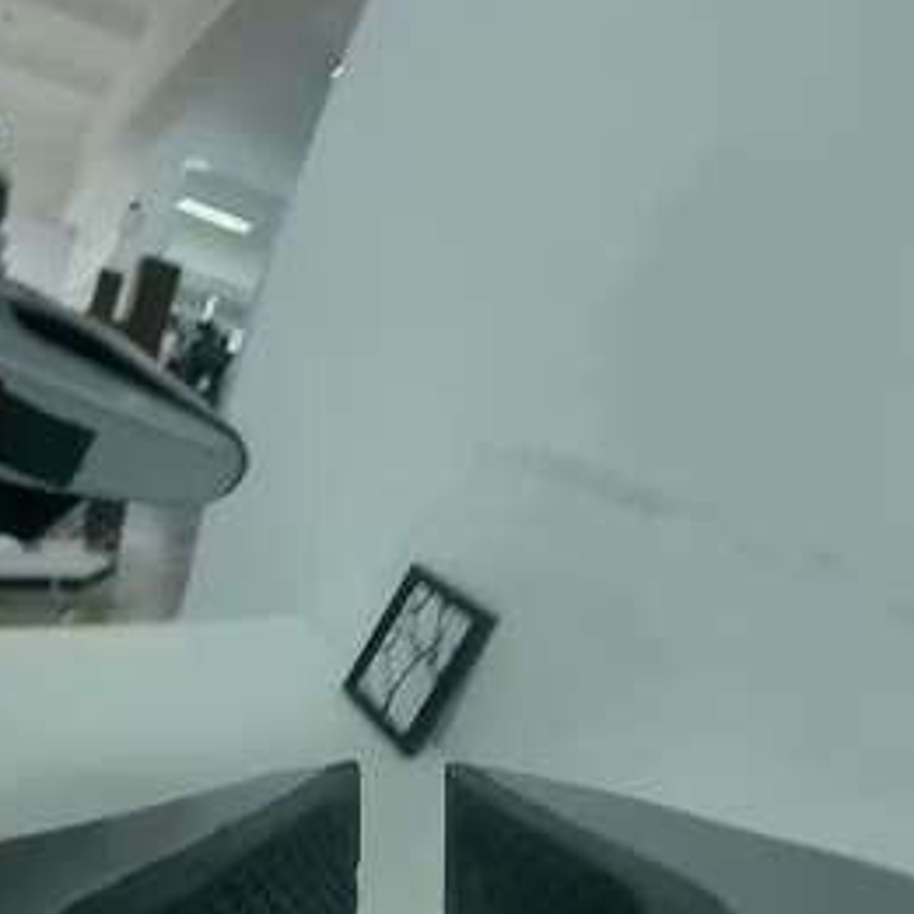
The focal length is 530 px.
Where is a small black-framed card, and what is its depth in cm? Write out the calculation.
Position in the image: (418, 660)
Edge pixels: (376, 722), (457, 591)
Span in the image = √((457 − 376)² + (722 − 591)²) = 154 px
Physical span ≈ 14.7 cm
Depth = focal length × physical span ÷ span in the image = 530 × 14.7 ÷ 154 = 50.6 cm
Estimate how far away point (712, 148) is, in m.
0.333
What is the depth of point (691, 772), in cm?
31.2
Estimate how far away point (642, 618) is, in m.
0.355
